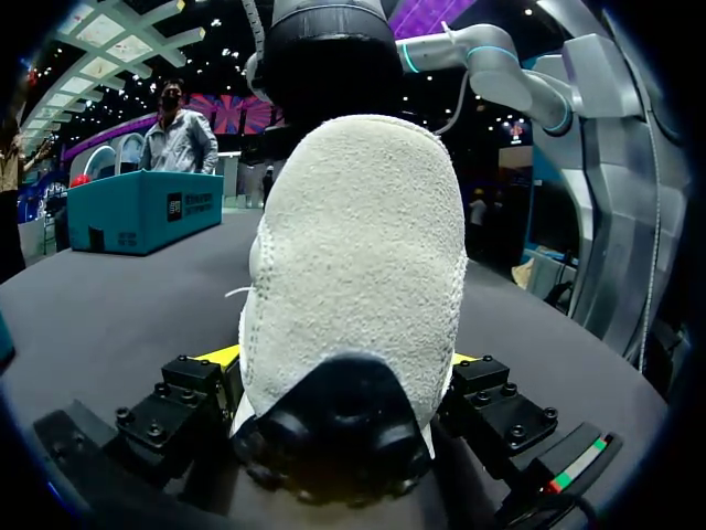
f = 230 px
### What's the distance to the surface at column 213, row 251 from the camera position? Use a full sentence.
From the lens, the surface at column 213, row 251 is about 35.0 centimeters away.

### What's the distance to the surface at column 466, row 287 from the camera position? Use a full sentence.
From the lens, the surface at column 466, row 287 is about 29.7 centimeters away.

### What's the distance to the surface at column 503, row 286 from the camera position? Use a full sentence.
From the lens, the surface at column 503, row 286 is about 31.3 centimeters away.

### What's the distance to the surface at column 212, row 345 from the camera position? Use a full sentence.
From the lens, the surface at column 212, row 345 is about 13.9 centimeters away.

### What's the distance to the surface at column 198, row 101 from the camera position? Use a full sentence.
From the lens, the surface at column 198, row 101 is about 383.1 centimeters away.

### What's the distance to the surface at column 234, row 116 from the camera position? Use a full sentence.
From the lens, the surface at column 234, row 116 is about 439.4 centimeters away.

